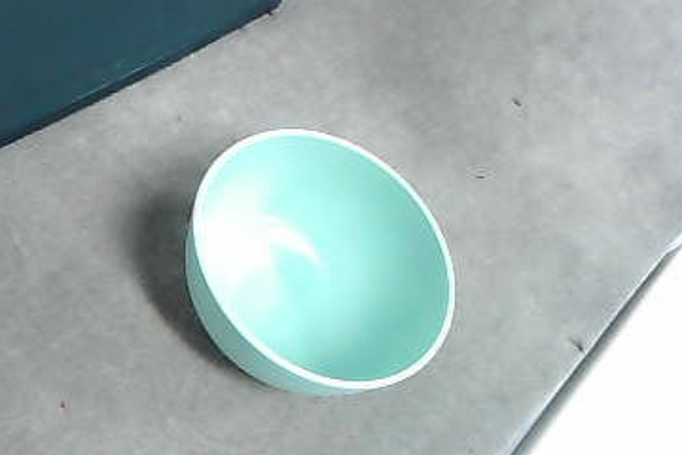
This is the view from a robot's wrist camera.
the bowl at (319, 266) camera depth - 417 millimetres
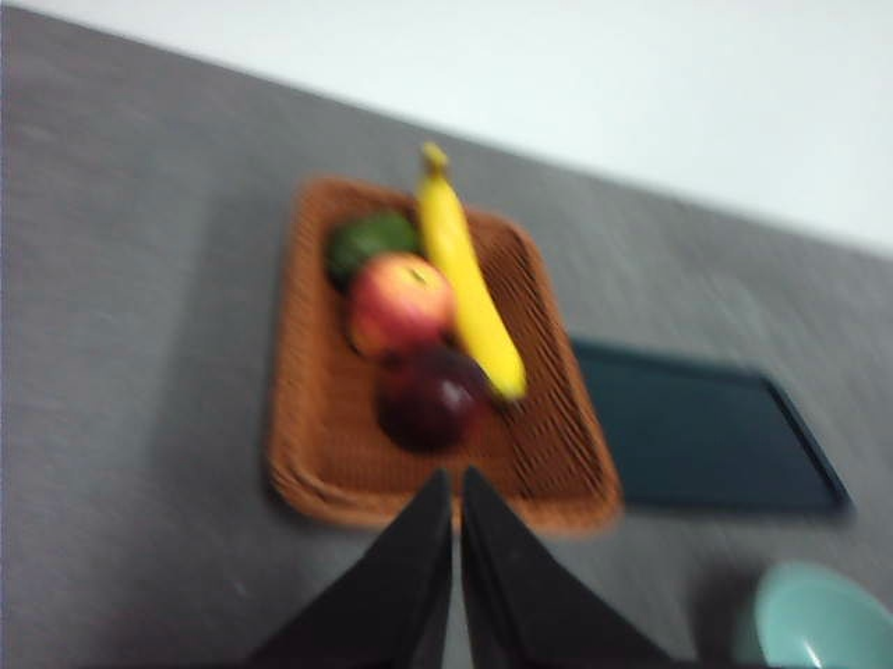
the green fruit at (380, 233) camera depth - 454 millimetres
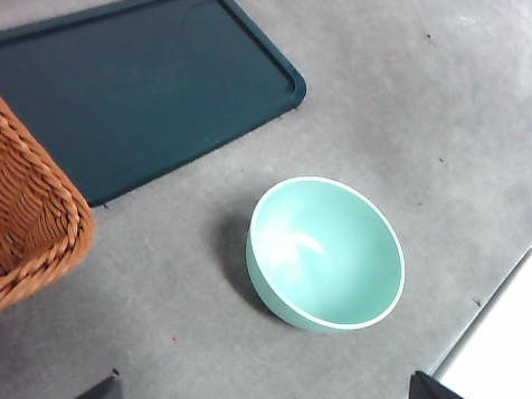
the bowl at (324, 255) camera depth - 418 millimetres
